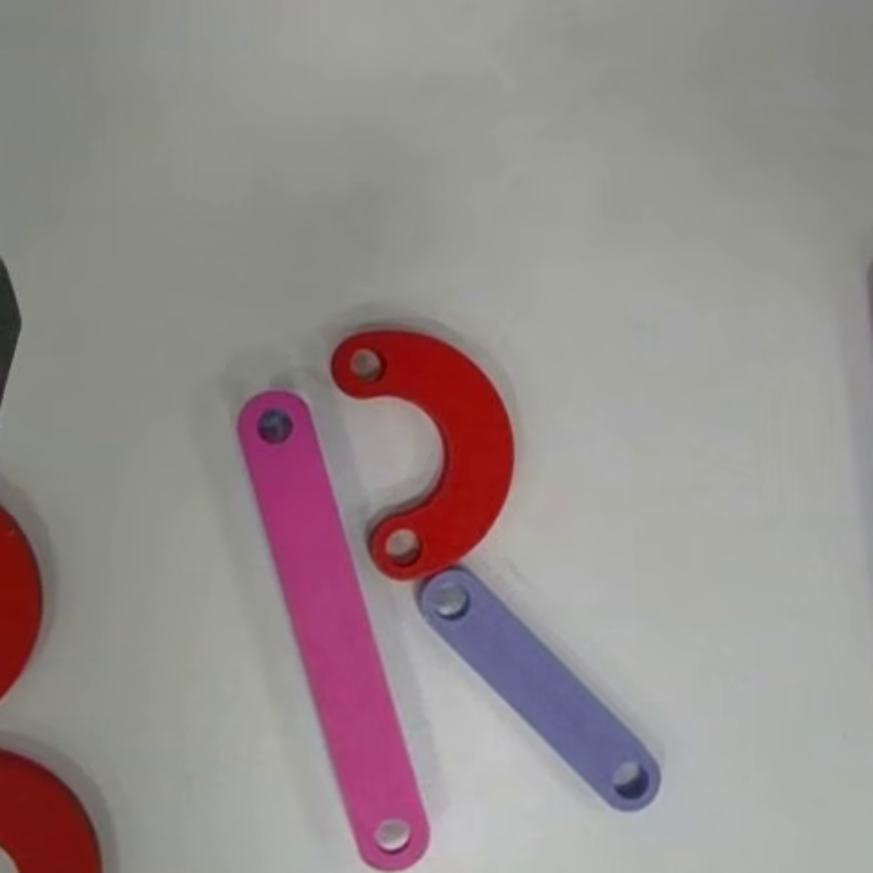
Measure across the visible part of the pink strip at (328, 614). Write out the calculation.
True size ≈ 13.1 cm
Edge pixels: (265, 393), (400, 868)
Size in the image = √((400 - 265)² + (868 - 393)²) = 494 px
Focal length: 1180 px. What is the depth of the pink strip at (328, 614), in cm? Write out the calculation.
Depth = focal length · true size / size in the image = 1180 · 13.1 / 494 = 31.3 cm
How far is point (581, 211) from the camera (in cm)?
33.6
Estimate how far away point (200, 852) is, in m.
0.317
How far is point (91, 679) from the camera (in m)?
0.316
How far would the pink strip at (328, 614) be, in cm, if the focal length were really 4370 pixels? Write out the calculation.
Depth = focal length · true size / size in the image = 4370 · 13.1 / 494 = 115.9 cm
